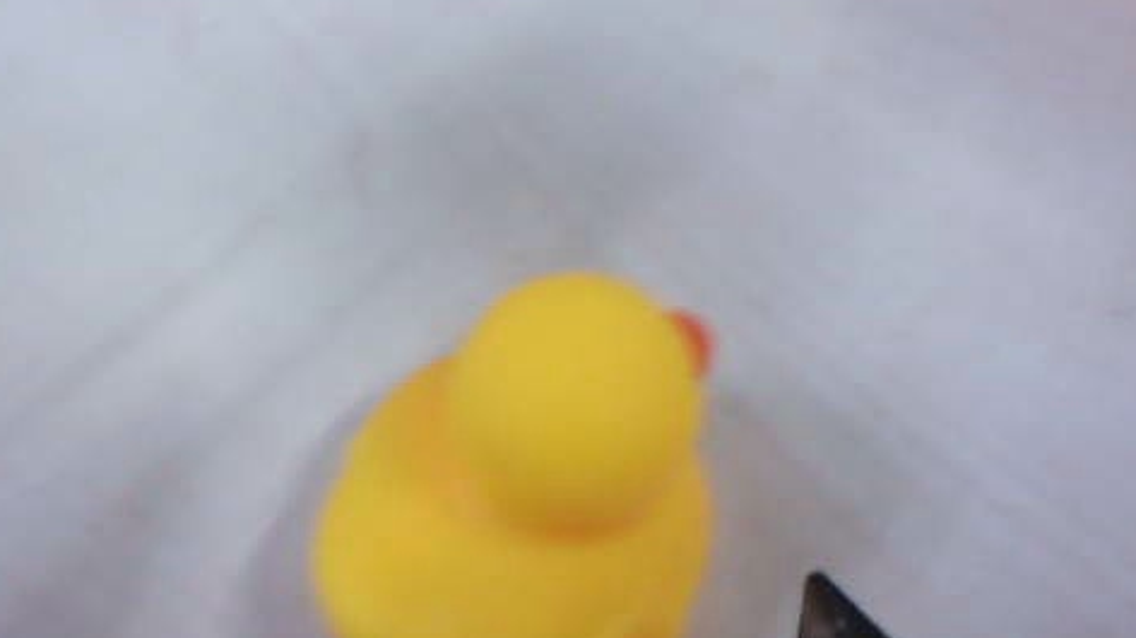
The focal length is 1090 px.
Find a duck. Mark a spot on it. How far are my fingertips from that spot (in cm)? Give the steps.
Where the fingertips would meet: at (380, 593), depth ≈ 9.6 cm
Duck: at (509, 554), depth ≈ 11.7 cm
Ahead = object depth − fingertip depth = 11.7 − 9.6 = 2.1 cm
Right of the fingertips ≈ 1.2 cm
Down from the fingertips ≈ 0.4 cm
Straight-line distance = √(ahead² + right² + down²) = √(2.1² + 1.2² + 0.4²) = 2.5 cm
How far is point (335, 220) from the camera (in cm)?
17.9
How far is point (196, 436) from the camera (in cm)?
15.7
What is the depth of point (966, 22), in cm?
19.6
